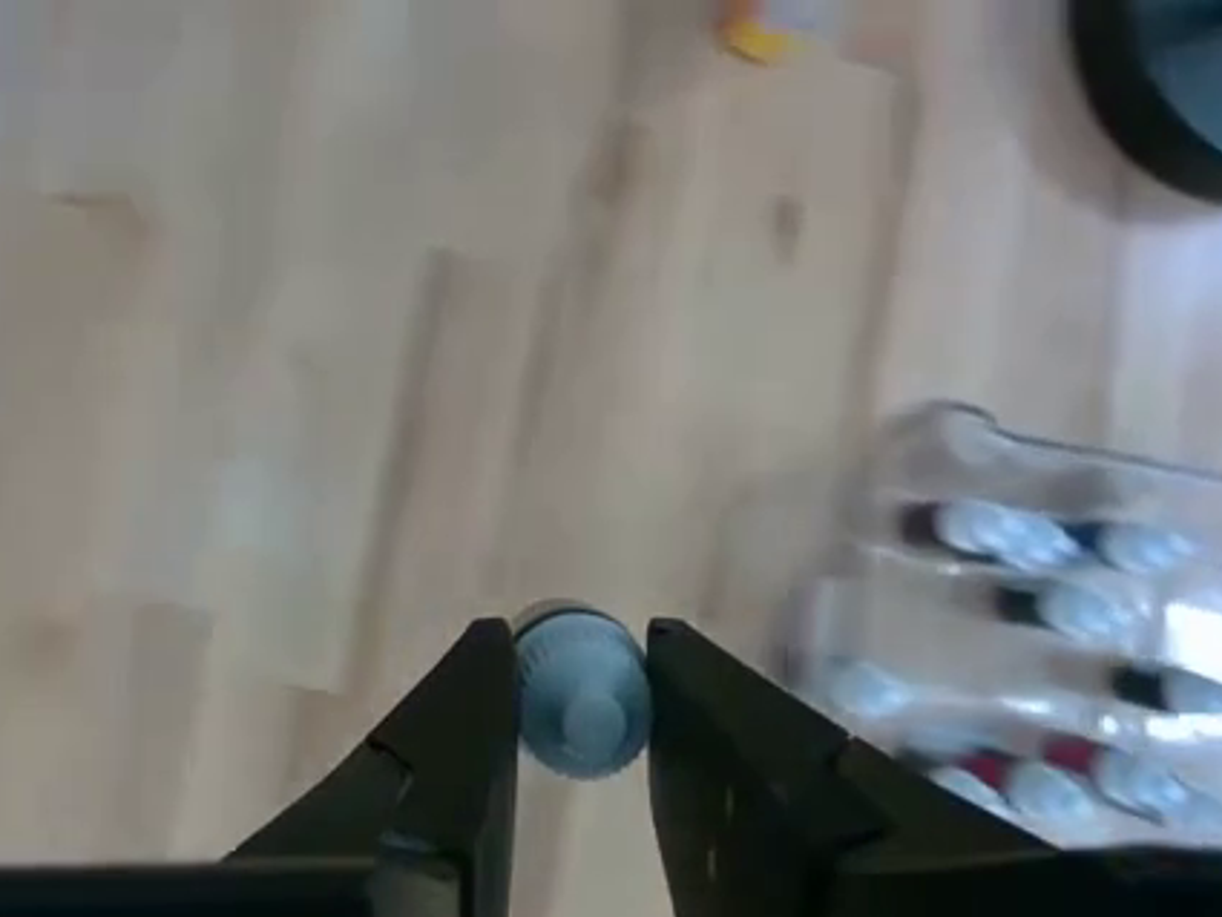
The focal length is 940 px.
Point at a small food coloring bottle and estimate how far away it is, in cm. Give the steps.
Location: (579, 699)
Endpoints: (580, 603), (586, 776)
Span in the image = sqrt((586 - 580)**2 + (776 - 603)**2) = 173 px
Actual span ~ 1.8 cm
Distance from the camera = focal length * actual span / span in the image = 940 * 1.8 / 173 = 9.8 cm
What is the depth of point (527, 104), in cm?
33.1
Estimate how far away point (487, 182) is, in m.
0.329
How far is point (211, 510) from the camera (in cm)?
31.1
